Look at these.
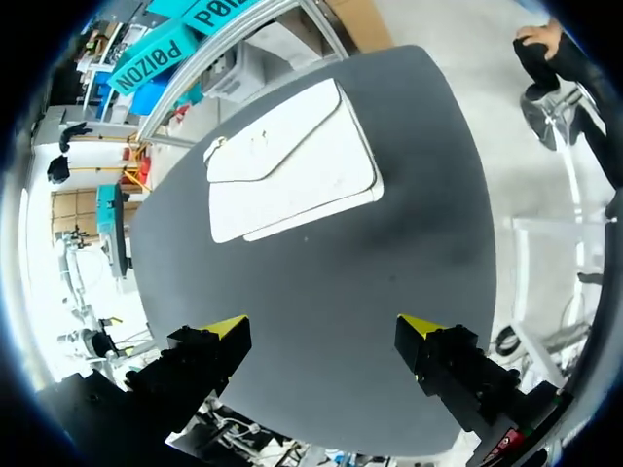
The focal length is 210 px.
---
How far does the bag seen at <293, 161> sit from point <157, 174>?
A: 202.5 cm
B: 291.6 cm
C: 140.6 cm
B: 291.6 cm
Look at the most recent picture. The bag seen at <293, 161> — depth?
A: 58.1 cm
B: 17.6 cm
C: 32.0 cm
B: 17.6 cm
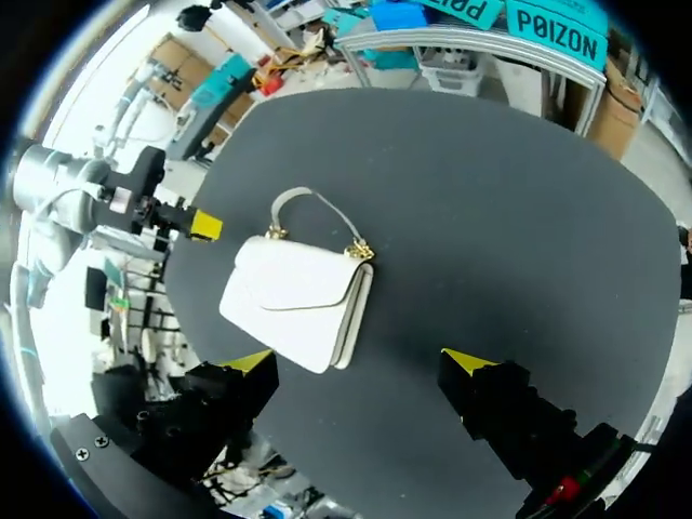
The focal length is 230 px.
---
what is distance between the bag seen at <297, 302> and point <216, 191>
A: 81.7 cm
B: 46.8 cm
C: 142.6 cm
B: 46.8 cm
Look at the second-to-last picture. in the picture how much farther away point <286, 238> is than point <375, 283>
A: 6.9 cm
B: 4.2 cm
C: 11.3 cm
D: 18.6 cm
B: 4.2 cm
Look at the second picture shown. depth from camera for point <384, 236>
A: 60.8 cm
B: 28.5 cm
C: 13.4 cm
B: 28.5 cm
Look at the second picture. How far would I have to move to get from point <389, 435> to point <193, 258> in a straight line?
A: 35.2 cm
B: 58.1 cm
B: 58.1 cm
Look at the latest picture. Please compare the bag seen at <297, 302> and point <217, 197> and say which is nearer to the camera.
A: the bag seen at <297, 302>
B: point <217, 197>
A: the bag seen at <297, 302>
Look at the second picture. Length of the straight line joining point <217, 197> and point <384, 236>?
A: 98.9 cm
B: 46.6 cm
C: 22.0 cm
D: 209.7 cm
B: 46.6 cm
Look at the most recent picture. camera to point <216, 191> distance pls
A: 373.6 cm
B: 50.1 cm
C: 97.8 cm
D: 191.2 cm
B: 50.1 cm
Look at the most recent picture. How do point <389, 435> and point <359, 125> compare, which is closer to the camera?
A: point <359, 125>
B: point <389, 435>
B: point <389, 435>
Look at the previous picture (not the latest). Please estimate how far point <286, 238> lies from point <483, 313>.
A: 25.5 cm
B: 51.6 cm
A: 25.5 cm
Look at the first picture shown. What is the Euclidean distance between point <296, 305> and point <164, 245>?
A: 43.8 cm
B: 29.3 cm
A: 43.8 cm
